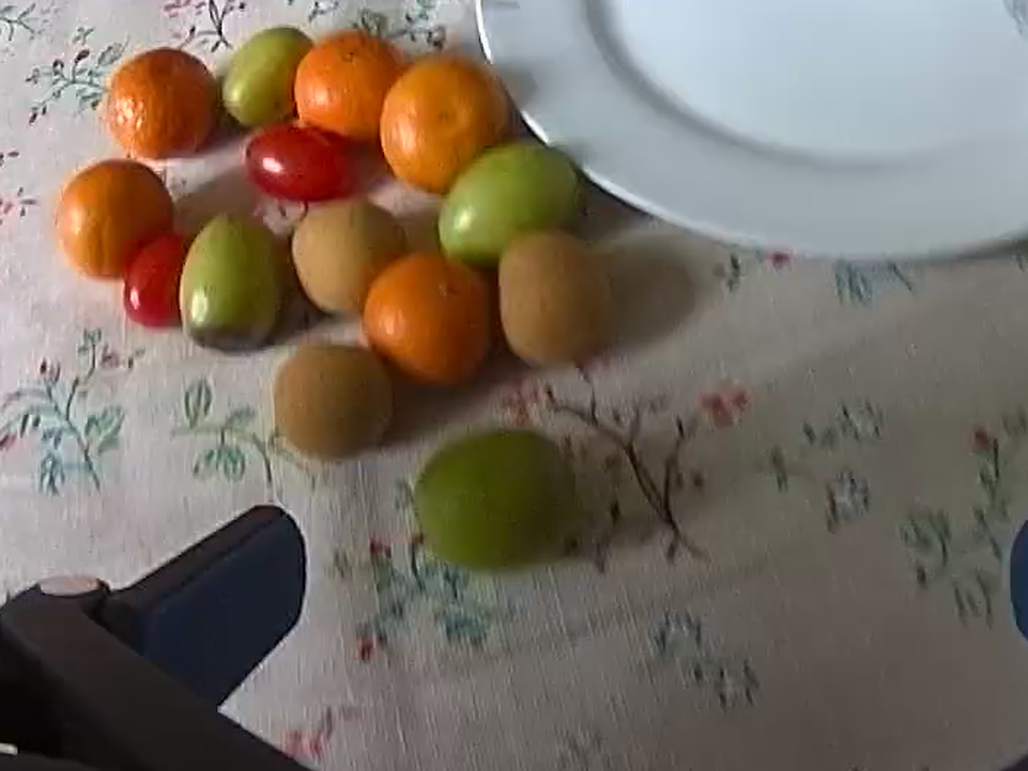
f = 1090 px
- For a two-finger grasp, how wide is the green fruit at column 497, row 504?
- about 1.2 in
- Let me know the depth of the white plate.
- about 11.8 in
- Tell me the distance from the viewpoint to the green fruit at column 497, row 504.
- about 8.0 in
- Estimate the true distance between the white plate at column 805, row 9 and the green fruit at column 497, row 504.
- about 6.6 in
